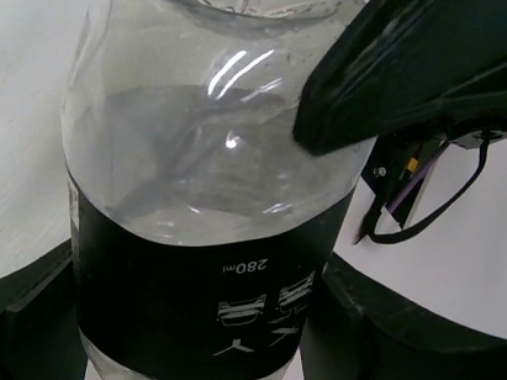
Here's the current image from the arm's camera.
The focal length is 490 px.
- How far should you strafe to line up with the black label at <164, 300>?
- left 4 millimeters
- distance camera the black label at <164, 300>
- 96 millimeters
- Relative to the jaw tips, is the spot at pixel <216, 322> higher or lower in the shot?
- lower
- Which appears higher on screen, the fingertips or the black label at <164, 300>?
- the fingertips
